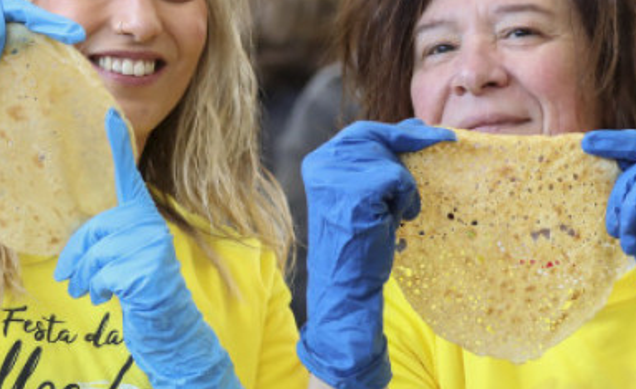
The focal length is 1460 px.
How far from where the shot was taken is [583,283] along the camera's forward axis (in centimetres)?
154

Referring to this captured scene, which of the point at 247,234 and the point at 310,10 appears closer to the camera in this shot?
the point at 247,234

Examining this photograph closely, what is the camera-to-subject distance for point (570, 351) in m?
1.61

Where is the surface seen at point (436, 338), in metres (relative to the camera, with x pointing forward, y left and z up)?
(1.64, -0.13, -0.16)

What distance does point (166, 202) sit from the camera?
1812mm

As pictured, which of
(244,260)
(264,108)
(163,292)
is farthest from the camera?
(264,108)

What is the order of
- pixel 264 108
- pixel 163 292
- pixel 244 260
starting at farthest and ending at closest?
pixel 264 108 → pixel 244 260 → pixel 163 292

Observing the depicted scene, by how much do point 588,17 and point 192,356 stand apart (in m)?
0.65

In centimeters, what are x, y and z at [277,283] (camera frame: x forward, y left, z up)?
(179, 5, -11)

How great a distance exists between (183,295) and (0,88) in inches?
11.7

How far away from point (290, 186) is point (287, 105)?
36 cm

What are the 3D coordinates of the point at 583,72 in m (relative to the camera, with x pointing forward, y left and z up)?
(1.69, -0.31, 0.14)

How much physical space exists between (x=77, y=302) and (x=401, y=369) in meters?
0.36

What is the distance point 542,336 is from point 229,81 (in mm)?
571

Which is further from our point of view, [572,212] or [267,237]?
[267,237]

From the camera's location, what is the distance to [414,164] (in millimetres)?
1506

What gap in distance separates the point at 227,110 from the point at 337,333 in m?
0.56

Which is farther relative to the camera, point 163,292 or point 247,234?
point 247,234

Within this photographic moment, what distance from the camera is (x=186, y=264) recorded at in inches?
66.7

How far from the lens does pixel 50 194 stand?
1542mm

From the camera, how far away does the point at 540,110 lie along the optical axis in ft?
5.51

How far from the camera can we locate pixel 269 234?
6.08 ft

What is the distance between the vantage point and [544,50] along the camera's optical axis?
1680mm
